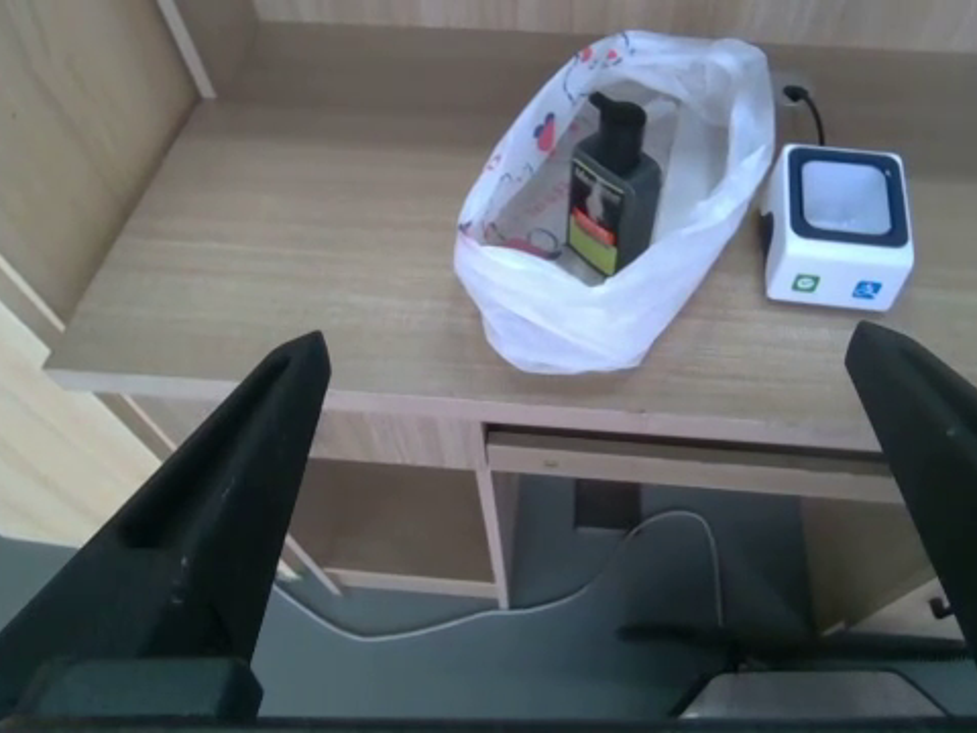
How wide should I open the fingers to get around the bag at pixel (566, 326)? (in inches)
6.6

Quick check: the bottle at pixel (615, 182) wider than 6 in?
No.

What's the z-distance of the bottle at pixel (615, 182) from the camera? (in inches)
17.9

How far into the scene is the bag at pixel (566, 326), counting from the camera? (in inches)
16.8

